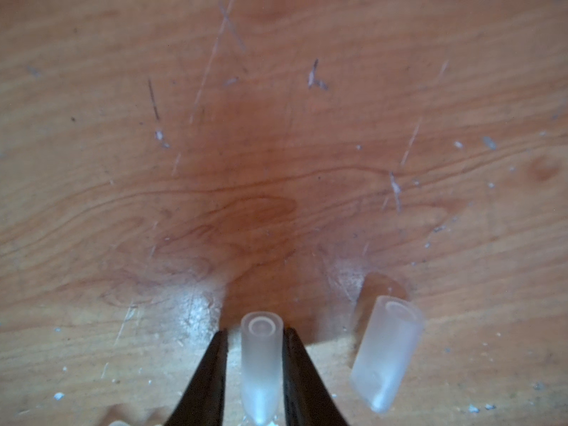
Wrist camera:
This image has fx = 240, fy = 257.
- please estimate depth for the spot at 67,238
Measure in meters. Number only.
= 0.079
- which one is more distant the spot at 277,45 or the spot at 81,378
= spot at 81,378
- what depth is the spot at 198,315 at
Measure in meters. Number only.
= 0.092
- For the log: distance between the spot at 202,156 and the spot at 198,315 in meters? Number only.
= 0.058
